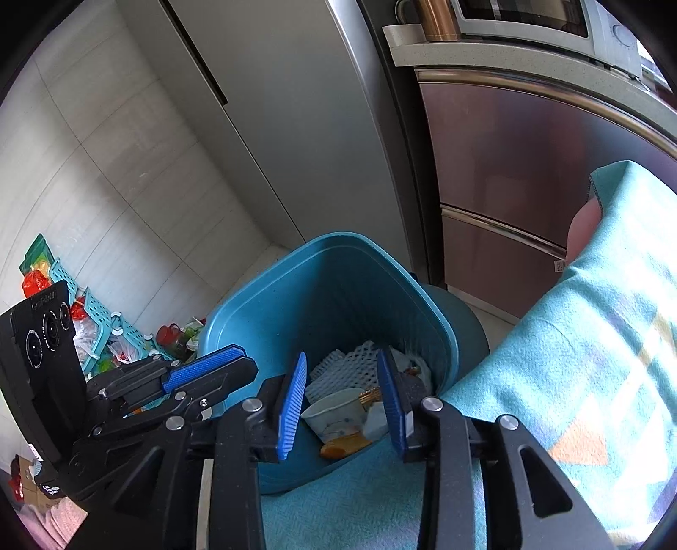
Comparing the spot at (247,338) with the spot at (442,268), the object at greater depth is the spot at (442,268).
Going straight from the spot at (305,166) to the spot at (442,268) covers 52 cm.
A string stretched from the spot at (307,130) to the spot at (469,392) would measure 58 cm.
